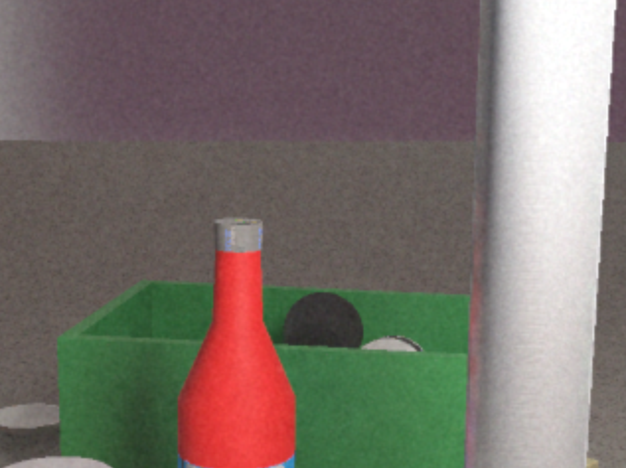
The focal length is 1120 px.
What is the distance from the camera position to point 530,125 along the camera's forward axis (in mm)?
488

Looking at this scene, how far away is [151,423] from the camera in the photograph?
0.940 metres

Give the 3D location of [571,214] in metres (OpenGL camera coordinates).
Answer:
(0.114, 0.009, -0.494)

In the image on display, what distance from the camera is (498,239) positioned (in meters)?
0.503

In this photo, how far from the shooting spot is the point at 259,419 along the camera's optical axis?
27.25 inches

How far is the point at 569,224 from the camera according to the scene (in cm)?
49.5

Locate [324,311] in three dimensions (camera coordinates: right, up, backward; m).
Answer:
(0.011, -0.073, -1.062)

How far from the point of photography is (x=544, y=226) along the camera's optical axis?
1.619 feet

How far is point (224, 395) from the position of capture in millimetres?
692

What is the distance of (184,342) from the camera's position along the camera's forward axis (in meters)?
0.931

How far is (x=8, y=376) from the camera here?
4.694ft
